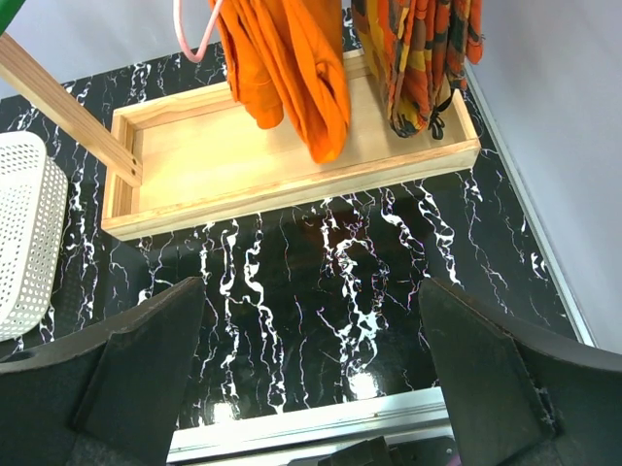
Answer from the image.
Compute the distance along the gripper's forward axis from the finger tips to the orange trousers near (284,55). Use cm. 30.5
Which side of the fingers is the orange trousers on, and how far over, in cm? 2.8 left
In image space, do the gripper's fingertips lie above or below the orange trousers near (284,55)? below
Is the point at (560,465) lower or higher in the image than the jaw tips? lower
